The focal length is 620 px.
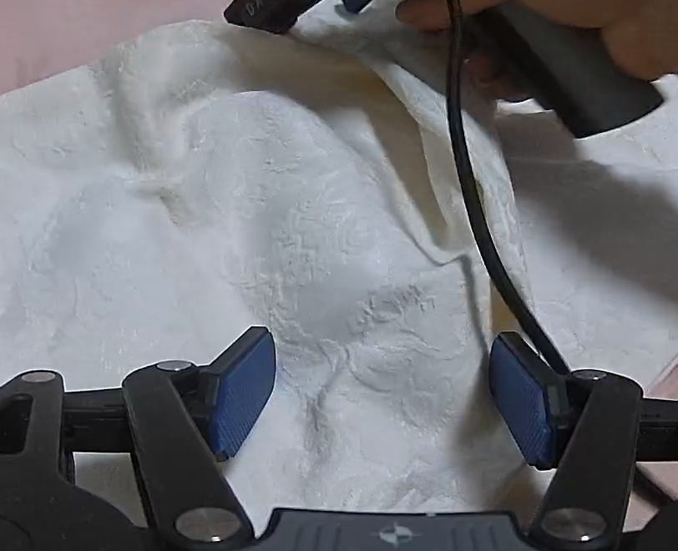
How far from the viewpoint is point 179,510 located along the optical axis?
0.070 m

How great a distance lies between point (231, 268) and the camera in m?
0.187

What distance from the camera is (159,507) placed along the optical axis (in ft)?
0.232

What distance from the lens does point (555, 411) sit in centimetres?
10.4

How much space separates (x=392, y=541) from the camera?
6.4 centimetres

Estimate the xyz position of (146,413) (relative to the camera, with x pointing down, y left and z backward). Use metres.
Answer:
(0.022, 0.030, -0.092)

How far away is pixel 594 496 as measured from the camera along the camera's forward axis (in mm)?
68

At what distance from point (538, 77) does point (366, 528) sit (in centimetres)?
17.5

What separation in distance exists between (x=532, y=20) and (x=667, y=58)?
0.162 ft

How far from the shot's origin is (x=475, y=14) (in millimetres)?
206

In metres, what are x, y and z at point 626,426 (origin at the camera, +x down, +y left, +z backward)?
(0.023, -0.042, -0.083)

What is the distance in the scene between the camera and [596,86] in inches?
7.60

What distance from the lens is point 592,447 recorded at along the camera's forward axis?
3.11 inches

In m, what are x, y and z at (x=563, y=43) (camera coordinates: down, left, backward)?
(-0.079, -0.077, -0.193)
